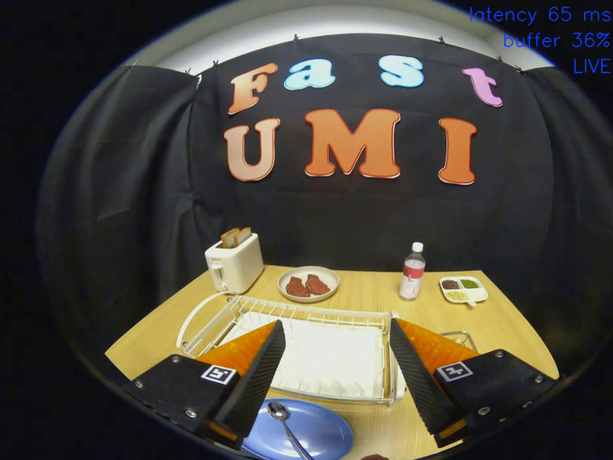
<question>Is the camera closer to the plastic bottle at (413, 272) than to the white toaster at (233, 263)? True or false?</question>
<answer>true</answer>
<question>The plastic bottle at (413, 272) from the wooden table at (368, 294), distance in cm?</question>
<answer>16.3 centimeters</answer>
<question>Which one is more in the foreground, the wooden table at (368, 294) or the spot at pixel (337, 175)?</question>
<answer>the wooden table at (368, 294)</answer>
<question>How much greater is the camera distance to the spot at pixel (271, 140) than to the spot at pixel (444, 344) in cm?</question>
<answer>68.0 centimeters</answer>
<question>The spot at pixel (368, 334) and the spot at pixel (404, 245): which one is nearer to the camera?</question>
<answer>the spot at pixel (368, 334)</answer>
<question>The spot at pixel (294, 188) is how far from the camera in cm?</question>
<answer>78.6 centimeters</answer>
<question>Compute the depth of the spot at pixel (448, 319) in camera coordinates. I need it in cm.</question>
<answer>38.3 centimeters</answer>
